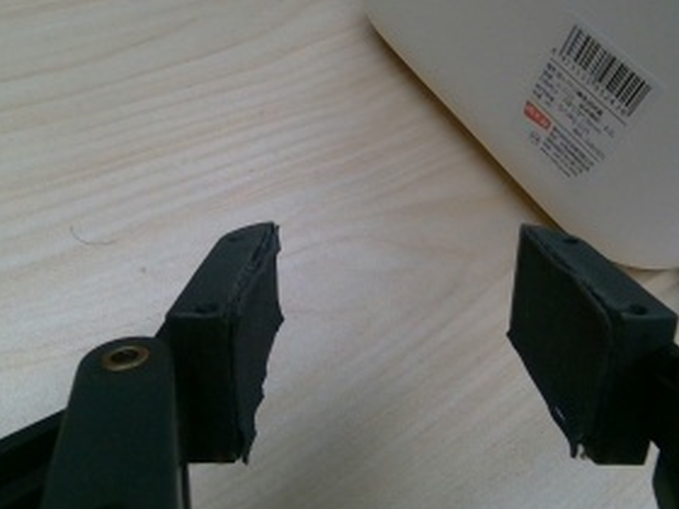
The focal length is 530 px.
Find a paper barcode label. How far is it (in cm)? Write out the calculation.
Pixel: (590, 93)
Edge pixels: (542, 75), (622, 137)
Size in the image = √((622 - 542)² + (137 - 75)²) = 101 px
Real size ≈ 2.7 cm
Distance = focal length × real size / size in the image = 530 × 2.7 / 101 = 14.2 cm
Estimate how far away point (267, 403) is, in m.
0.132
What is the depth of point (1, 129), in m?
0.169
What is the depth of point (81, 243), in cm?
15.0
